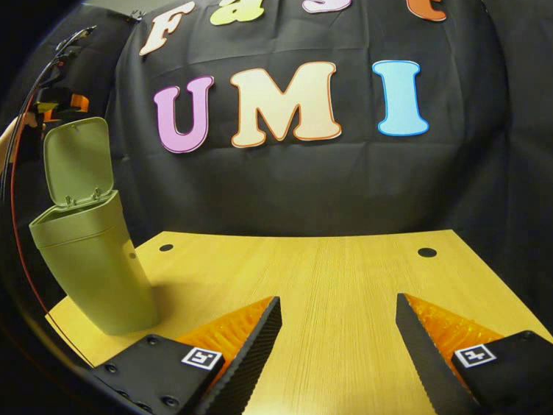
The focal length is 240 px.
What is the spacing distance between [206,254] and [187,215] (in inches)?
10.26

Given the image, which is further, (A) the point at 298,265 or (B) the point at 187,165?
(B) the point at 187,165

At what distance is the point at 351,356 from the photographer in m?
0.26

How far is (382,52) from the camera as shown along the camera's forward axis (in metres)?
0.55

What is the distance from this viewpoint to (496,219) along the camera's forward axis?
56.2cm

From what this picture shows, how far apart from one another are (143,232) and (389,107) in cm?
103.9

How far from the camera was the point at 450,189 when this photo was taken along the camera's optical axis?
23.47 inches

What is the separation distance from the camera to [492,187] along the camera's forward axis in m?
0.55

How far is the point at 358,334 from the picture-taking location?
0.30 metres

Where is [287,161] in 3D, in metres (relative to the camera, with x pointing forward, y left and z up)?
(0.695, -0.028, 0.152)

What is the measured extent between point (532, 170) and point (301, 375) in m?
0.83

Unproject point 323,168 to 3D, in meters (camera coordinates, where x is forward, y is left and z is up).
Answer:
(0.672, -0.132, 0.128)

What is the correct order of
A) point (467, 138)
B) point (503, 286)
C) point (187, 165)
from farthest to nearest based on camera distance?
point (187, 165), point (467, 138), point (503, 286)

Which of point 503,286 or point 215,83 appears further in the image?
point 215,83

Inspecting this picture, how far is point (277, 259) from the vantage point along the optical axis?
582mm

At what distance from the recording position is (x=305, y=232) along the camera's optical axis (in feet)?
2.44

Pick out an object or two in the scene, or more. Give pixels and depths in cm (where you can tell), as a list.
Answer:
- light wooden desktop (324, 307): 38.4 cm
- green lidded bin (90, 256)

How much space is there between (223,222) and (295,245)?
0.958ft
